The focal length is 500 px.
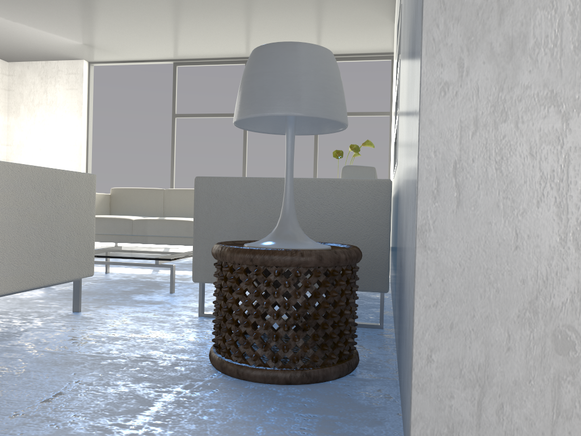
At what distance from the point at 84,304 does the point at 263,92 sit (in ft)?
4.95

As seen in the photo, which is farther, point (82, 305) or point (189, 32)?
point (189, 32)

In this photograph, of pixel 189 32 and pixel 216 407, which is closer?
pixel 216 407

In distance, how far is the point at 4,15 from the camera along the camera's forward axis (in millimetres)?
5442

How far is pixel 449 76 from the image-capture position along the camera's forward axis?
830mm

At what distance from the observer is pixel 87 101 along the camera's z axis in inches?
279

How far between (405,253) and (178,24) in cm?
514

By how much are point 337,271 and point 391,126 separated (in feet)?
17.4

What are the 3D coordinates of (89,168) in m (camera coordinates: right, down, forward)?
(-2.86, -0.70, 7.15)

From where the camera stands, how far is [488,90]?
819mm

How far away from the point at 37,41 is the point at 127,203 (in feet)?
9.53

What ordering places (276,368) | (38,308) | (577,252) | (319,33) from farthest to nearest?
1. (319,33)
2. (38,308)
3. (276,368)
4. (577,252)

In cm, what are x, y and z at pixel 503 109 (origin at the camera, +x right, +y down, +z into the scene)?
(34, -18, 81)

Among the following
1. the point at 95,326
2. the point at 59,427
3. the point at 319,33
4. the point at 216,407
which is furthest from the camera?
the point at 319,33

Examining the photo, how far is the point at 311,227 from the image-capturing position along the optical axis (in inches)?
78.2

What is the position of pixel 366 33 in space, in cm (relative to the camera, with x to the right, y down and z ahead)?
(86, -208, 568)

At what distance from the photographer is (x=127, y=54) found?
6710 millimetres

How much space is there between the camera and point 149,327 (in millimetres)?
1910

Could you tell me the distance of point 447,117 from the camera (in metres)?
0.83

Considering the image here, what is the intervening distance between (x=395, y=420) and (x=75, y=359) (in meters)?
0.95

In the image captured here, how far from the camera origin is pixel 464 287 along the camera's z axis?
0.83 meters

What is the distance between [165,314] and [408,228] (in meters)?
1.39
